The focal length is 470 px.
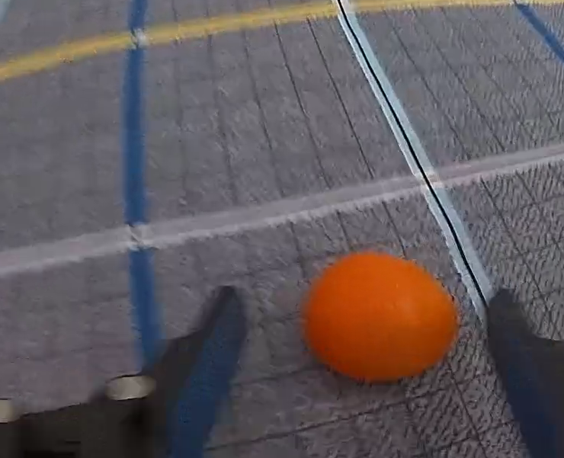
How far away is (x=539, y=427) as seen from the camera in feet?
0.239

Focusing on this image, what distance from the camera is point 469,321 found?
13.6 cm

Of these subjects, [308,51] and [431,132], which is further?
[308,51]

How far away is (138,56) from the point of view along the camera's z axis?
0.202m

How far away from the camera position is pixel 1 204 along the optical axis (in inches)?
6.49

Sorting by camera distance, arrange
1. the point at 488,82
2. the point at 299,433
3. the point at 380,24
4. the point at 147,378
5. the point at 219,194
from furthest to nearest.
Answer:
1. the point at 380,24
2. the point at 488,82
3. the point at 219,194
4. the point at 299,433
5. the point at 147,378

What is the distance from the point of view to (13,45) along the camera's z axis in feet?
0.707

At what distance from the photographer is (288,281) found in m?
0.146

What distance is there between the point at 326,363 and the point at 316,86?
0.115 meters

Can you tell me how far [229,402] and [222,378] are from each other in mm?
33

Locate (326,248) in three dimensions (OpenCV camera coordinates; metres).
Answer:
(0.014, 0.006, 0.151)

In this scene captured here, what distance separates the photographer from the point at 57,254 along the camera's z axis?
0.504 ft

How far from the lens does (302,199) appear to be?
16.1 centimetres

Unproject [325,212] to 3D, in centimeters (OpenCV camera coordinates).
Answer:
(1.5, -0.5, 15.8)

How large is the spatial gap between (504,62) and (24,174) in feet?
0.723

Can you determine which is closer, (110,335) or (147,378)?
(147,378)

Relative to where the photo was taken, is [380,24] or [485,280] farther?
[380,24]

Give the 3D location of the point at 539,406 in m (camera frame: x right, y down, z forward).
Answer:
(0.046, 0.035, 0.074)

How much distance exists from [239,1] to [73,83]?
0.309 ft

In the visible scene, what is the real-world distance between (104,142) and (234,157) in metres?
0.056

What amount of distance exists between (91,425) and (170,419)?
0.015 metres

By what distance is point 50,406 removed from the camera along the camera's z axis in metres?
0.128

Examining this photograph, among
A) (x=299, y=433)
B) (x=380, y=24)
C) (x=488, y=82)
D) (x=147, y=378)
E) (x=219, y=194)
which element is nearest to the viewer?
(x=147, y=378)
